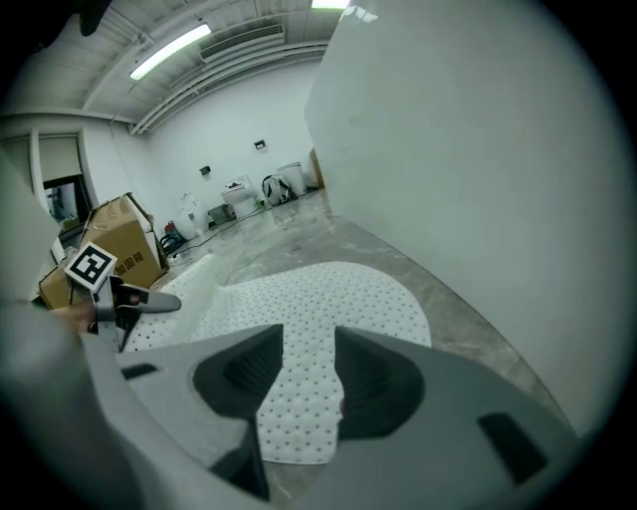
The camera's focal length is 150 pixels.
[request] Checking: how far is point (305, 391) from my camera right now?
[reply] 0.148 m.
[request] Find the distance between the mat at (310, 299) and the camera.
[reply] 0.289 m.
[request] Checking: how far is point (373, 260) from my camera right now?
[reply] 0.346 m.
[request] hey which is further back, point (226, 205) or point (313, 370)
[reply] Point (226, 205).
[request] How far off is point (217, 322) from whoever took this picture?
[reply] 0.296 m.
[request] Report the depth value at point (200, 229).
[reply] 2.218 m.
